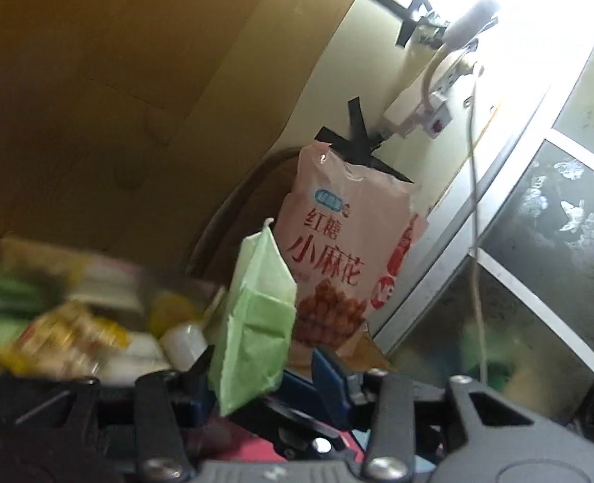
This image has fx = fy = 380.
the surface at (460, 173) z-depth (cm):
63.9
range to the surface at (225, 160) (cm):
34.4
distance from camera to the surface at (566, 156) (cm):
55.3
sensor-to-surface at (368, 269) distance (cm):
43.6
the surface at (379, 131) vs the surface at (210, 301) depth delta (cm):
14.4
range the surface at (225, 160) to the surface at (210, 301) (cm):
12.9
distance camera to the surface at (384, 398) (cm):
8.7
